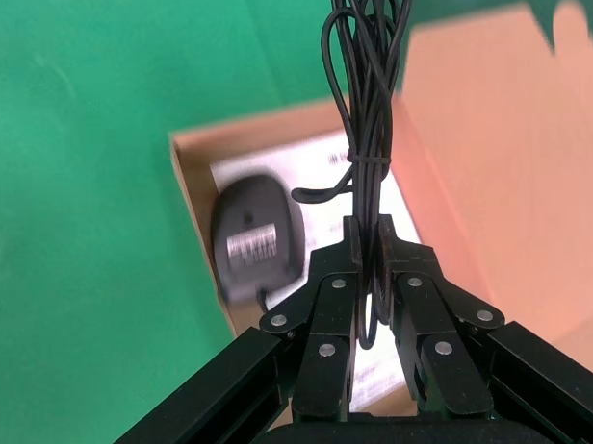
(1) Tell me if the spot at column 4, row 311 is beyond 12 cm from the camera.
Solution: Yes
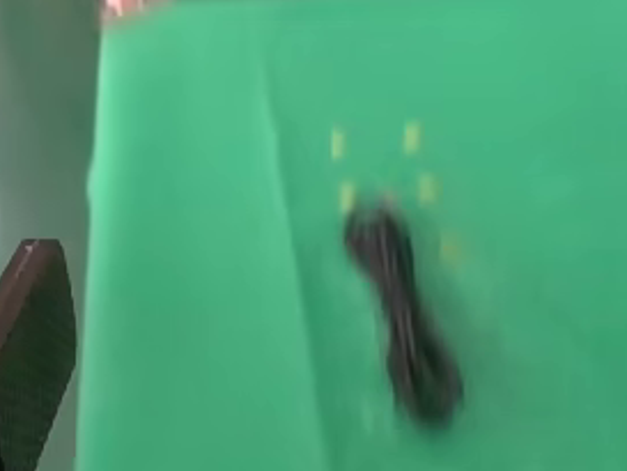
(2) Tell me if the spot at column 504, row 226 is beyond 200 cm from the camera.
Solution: No
